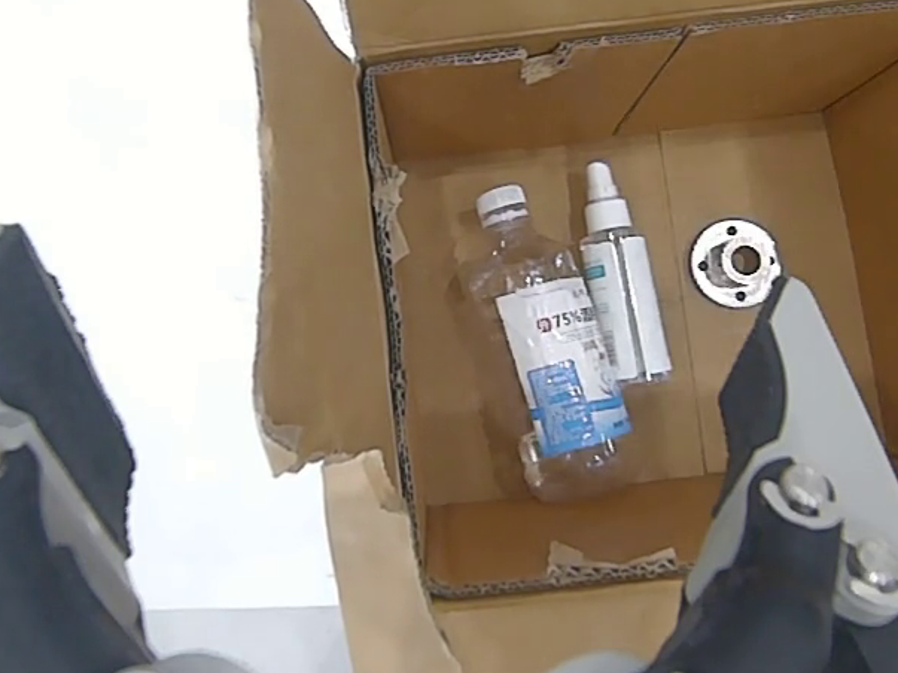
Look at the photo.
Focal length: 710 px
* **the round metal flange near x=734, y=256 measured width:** 0.055 meters
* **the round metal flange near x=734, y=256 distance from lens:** 0.454 meters
